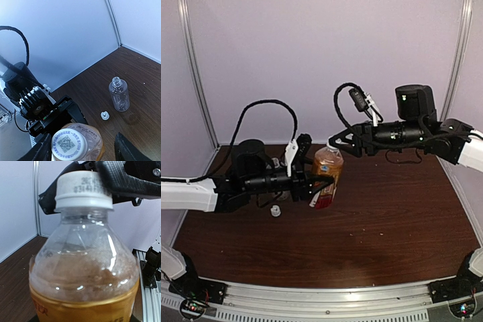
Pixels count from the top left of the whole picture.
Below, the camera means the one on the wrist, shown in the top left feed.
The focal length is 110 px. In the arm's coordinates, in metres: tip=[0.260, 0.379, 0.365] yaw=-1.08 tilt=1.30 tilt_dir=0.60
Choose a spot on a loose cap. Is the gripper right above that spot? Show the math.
Loose cap: pixel (105, 115)
Going straight down, the gripper lands at: (83, 140)
Gap right in the image ~ -0.032 m (measured in the arm's xy plane; from this camera angle, the point appears right of the landing spot)
Gap up in the image ~ 0.212 m
Image right, in the arm's axes = (cos(yaw), sin(yaw)) = (cos(-1.08), sin(-1.08)) = (0.471, -0.882)
Image up, in the arm's axes = (-sin(yaw), cos(yaw)) = (0.882, 0.471)
Move = gap right * image right + gap up * image up = -0.032 * (0.471, -0.882) + 0.212 * (0.882, 0.471) = (0.172, 0.128) m
Target = tip + move = (0.260, 0.379) + (0.172, 0.128) = (0.432, 0.507) m
Distance to move = sqrt(0.172**2 + 0.128**2) = 0.214 m
Lined up (within 0.02 m)? 0.214 >= 0.02, so no
